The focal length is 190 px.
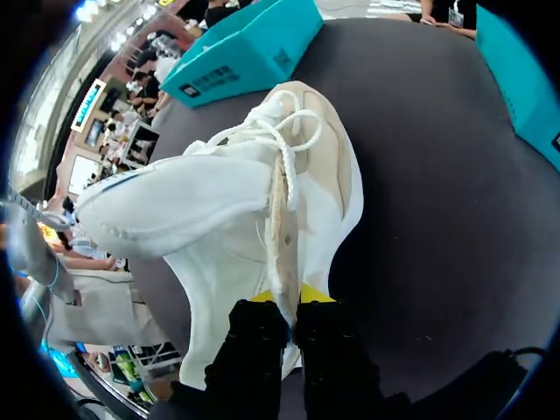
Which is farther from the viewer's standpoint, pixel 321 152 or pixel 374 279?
pixel 374 279

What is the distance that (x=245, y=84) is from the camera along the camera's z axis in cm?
28.8

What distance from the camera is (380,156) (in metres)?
0.19

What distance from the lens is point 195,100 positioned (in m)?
0.38

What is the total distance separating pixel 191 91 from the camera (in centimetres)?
33.6

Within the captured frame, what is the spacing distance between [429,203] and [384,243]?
6.7 centimetres

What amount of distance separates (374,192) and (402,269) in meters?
0.09

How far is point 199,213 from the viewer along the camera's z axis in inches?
3.29

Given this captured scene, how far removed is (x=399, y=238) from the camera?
0.17 metres

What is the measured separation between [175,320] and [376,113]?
55.8 cm

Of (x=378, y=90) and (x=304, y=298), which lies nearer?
(x=304, y=298)

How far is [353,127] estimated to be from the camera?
0.21 metres

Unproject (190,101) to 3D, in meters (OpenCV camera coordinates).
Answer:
(-0.290, -0.324, 0.389)

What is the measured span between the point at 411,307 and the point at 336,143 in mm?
177

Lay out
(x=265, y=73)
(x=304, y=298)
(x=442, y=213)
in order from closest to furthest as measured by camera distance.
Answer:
(x=304, y=298), (x=442, y=213), (x=265, y=73)

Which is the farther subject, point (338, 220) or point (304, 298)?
point (338, 220)

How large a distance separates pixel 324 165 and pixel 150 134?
265.0 cm

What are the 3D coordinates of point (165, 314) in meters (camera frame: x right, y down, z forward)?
(-0.329, 0.258, 0.342)

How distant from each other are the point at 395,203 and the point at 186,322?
43.0 cm

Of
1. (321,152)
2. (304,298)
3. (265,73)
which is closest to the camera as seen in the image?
(304,298)

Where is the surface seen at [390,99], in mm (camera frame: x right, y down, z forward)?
(134, -159, 190)

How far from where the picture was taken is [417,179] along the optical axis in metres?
0.17

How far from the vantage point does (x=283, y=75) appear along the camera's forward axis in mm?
260
